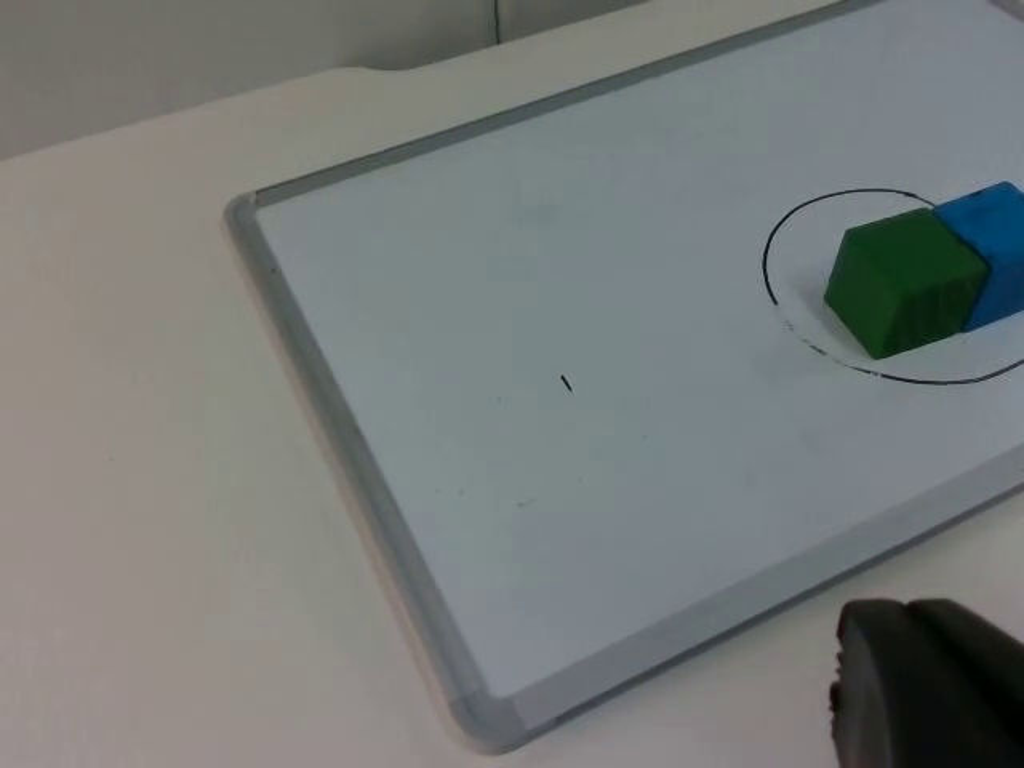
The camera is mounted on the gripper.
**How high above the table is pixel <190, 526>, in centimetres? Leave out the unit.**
0.0

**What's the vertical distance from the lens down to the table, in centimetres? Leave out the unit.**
38.3

